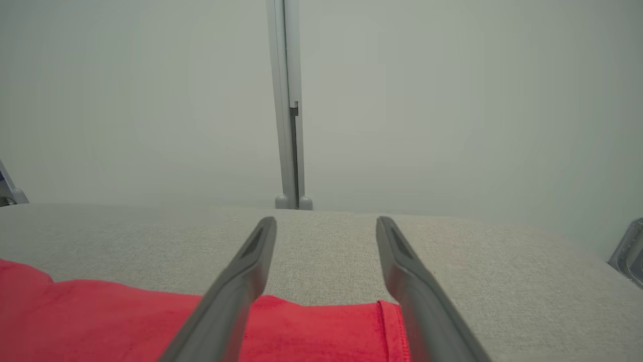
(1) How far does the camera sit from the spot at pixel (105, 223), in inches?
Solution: I'd estimate 14 inches.
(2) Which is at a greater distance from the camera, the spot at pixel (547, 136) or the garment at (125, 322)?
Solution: The spot at pixel (547, 136), I'd say.
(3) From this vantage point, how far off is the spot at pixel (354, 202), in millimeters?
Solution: It's about 718 millimeters away.
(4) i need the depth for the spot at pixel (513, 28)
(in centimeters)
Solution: 50 centimeters from the camera.
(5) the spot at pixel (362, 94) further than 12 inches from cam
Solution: Yes.
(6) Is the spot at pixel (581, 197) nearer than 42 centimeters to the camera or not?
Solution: No.
